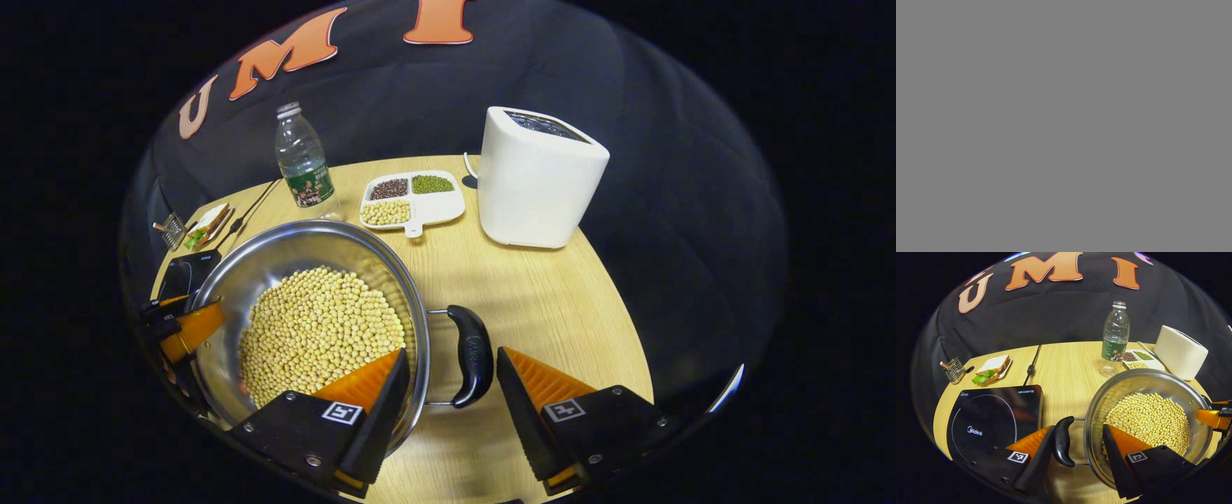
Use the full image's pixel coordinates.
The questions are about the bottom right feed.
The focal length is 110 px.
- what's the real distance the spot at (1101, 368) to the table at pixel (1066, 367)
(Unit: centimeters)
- 10.9 centimeters.
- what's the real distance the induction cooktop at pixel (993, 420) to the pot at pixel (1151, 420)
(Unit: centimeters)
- 29.7 centimeters.
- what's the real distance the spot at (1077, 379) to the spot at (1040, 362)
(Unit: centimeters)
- 16.7 centimeters.
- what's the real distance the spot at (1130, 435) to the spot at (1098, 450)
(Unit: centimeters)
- 6.0 centimeters.
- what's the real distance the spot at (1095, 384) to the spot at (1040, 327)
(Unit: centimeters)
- 40.4 centimeters.
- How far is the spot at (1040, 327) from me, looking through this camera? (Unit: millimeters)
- 476 millimeters.
